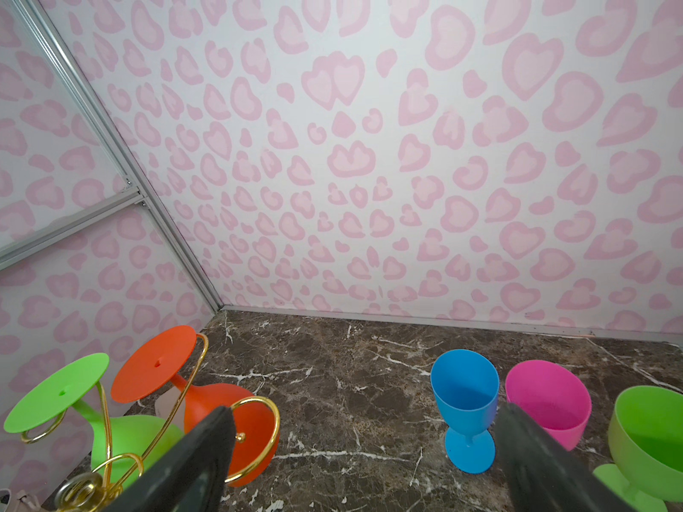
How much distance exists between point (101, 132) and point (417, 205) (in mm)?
762

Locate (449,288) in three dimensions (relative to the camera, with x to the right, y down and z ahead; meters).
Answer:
(0.245, 0.069, 0.627)

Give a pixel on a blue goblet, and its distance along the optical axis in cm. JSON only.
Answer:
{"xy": [465, 389], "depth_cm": 39.9}

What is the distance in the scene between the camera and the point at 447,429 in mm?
465

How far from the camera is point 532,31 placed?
364 mm

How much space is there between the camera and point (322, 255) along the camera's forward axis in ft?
2.37

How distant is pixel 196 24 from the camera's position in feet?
1.78

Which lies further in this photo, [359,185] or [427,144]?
[359,185]

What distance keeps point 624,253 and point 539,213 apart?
5.97 inches

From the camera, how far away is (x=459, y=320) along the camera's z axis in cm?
64.5

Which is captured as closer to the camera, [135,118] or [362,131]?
[362,131]

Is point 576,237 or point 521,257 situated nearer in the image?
point 576,237

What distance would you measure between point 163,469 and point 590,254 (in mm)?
630

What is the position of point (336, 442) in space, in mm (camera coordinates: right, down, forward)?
(-6, 310, 509)

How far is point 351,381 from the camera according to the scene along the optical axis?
0.60m

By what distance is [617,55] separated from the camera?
340 millimetres

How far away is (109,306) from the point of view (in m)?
0.76

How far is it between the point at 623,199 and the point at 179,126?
2.841ft
